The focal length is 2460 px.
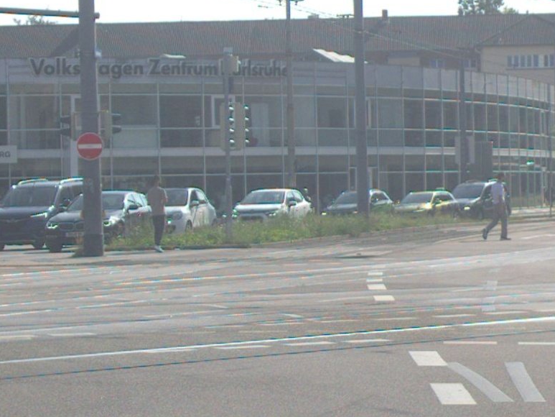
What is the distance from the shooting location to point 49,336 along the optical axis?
80.5 ft

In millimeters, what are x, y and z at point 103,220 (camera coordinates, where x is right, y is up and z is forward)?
(-4291, -288, 60622)

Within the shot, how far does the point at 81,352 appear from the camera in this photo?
22096mm

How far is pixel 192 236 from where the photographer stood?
59.0m

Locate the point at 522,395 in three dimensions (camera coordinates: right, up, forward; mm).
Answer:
(1774, -1340, 17787)

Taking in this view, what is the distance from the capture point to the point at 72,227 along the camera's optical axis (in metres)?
60.2

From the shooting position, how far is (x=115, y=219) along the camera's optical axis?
54.4 meters

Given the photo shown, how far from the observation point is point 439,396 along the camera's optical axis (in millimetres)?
17858

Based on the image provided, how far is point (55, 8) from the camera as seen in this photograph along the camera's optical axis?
54.8m

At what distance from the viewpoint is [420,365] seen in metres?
20.1

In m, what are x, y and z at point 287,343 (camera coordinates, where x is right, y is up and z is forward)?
(0.09, -1.23, 22.71)

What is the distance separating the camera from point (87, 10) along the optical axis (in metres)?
54.7
